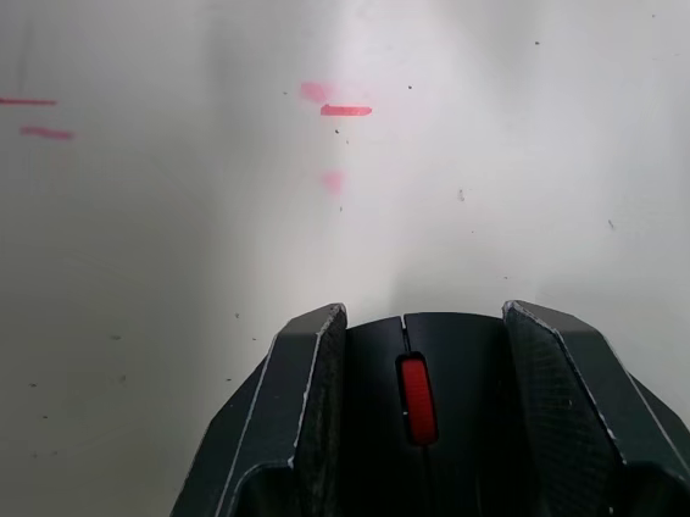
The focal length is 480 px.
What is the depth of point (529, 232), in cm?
12.0
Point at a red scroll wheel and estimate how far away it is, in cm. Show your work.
Position in the image: (416, 402)
Endpoints: (411, 358), (425, 445)
Size in the image = √((425 − 411)² + (445 − 358)²) = 88 px
Physical size ≈ 1.6 cm
Distance = focal length × physical size ÷ size in the image = 480 × 1.6 ÷ 88 = 8.7 cm
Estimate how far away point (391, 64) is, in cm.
13.5
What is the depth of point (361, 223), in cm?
12.2
